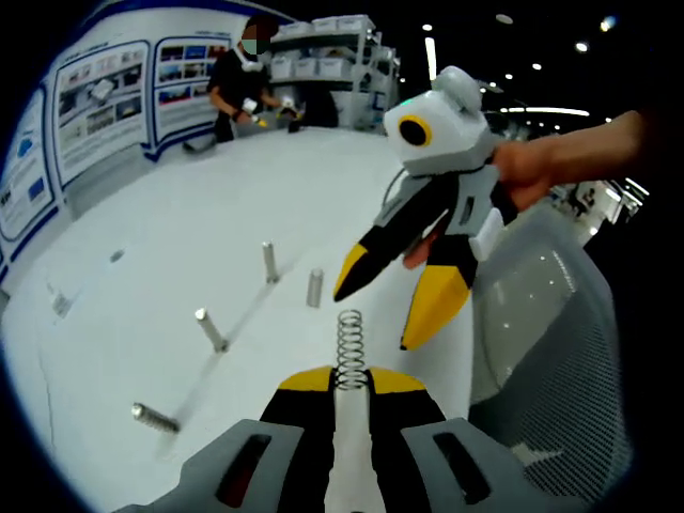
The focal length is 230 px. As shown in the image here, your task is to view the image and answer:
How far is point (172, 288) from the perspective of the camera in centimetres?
24.8

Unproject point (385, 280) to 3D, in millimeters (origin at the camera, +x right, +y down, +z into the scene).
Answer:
(54, 26, 304)

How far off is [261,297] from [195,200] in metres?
0.38

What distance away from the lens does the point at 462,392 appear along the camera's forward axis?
183 millimetres

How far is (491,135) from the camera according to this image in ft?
0.44

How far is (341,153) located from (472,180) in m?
0.81

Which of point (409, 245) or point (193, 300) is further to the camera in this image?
point (193, 300)

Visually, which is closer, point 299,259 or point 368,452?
point 368,452

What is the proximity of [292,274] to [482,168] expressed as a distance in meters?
0.25

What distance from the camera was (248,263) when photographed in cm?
30.4

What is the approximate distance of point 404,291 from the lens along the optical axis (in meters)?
0.29

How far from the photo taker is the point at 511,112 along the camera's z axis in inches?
144.94

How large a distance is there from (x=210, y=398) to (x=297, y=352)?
4.07 inches

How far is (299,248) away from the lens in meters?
0.34

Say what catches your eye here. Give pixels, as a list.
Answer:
- spring (350,337)

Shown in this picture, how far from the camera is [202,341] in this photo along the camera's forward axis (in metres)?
0.20

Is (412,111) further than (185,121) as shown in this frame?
No

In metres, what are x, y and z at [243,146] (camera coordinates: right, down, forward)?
(-0.488, -0.547, 0.906)
